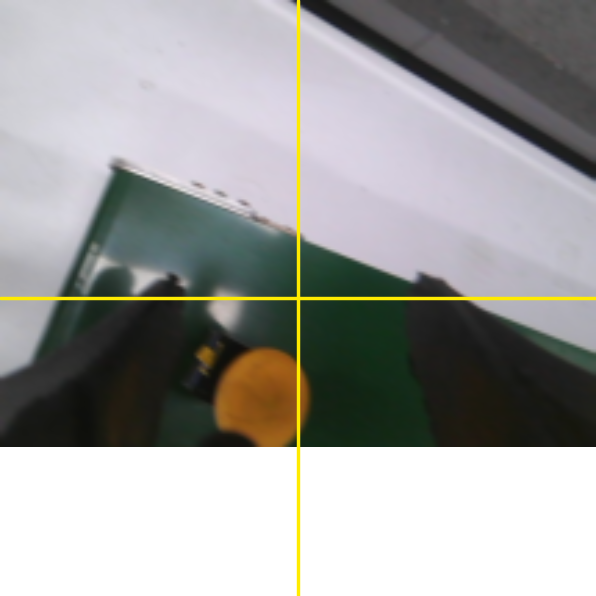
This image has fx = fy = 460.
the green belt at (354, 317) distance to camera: 10.8 inches.
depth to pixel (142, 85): 12.3 inches.
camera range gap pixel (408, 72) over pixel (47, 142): 4.5 inches.
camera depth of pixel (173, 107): 12.6 inches.
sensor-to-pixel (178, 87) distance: 12.7 inches.
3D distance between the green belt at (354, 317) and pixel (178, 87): 7.7 inches.
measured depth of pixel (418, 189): 15.2 inches.
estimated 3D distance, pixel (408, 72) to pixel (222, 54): 6.5 inches.
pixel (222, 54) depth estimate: 13.3 inches.
